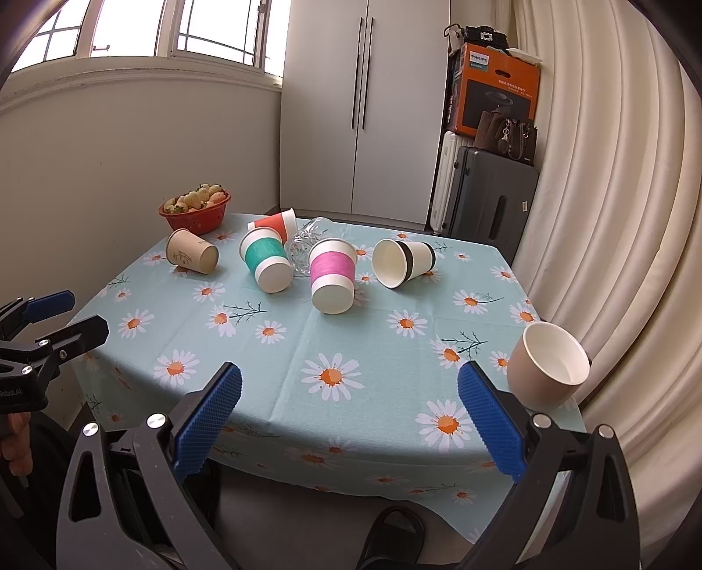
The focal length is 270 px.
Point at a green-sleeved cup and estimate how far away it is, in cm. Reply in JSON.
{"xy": [262, 252], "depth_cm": 37.5}
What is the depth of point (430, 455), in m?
0.21
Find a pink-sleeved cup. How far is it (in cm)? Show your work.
Position in the image: (332, 258)
Endpoints: (310, 276), (354, 276)
Apparent size = 354 - 310 = 44 px
Real size ≈ 5.9 cm
Depth = focal length * real size / apparent size = 270 * 5.9 / 44 = 36.2 cm
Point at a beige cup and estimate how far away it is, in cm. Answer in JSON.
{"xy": [186, 250], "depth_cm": 39.5}
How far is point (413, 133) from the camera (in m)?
1.37
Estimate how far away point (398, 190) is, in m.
1.60
